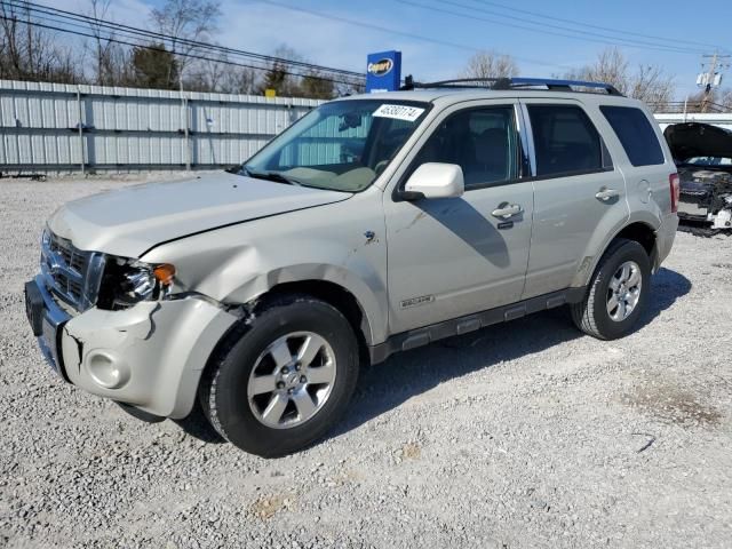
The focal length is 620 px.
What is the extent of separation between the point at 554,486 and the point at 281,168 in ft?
8.31

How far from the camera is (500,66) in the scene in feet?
132

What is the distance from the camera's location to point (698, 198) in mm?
10578

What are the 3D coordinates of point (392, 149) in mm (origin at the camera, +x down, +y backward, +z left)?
(-752, -3701, -161)

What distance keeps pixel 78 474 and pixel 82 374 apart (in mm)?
563

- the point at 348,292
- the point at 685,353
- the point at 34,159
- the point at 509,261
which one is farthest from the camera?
the point at 34,159

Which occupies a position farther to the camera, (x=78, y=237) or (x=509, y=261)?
(x=509, y=261)

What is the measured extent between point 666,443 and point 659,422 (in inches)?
10.2

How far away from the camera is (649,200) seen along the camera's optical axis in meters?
5.07

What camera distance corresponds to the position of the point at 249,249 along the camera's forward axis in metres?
2.97

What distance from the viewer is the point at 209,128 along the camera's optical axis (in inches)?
743

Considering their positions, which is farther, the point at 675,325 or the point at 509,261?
the point at 675,325

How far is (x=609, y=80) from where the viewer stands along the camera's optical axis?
34.9 m

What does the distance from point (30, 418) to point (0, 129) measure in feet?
48.8

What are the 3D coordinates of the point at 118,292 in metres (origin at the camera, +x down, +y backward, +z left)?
(0.08, -2.84, 1.14)

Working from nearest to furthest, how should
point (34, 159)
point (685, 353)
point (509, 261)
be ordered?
point (509, 261)
point (685, 353)
point (34, 159)

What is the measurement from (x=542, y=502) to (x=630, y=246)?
9.13 feet

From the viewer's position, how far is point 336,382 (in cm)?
340

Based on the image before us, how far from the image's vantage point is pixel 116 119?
17.3m

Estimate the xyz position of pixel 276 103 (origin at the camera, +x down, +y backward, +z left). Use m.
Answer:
(-5.46, -19.70, 2.87)

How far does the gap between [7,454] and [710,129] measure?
10.7 m

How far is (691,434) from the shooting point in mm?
3705
